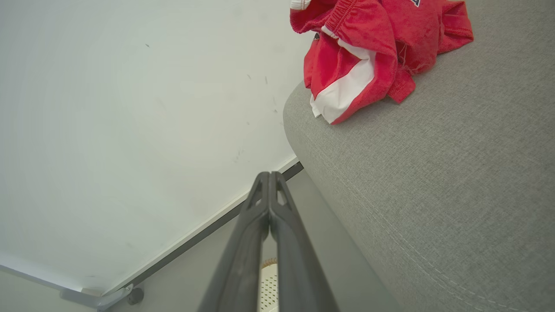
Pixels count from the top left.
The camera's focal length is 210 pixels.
Operator: From where the camera stands, is the spot at pixel <175, 129> or the spot at pixel <335, 178> closer?
Robot: the spot at pixel <335, 178>
Operator: For this image, determine the depth of the spot at pixel <115, 192>. Measure in centimetres.
Robot: about 68.1 cm
Operator: is the spot at pixel <433, 84> further away than 15 cm from cam
True or false?
Robot: true
Operator: How far away from the viewer does the spot at pixel <432, 13> sit? Measure in centimetres.
Robot: about 20.1 cm
Operator: Need the closer of the spot at pixel <292, 119> and the spot at pixel <432, 255> to the camera.
Robot: the spot at pixel <432, 255>
Operator: Compute the norm of the vector from the spot at pixel <115, 192> to the spot at pixel <335, 178>. Measure in centimetres.
Robot: about 73.0 cm
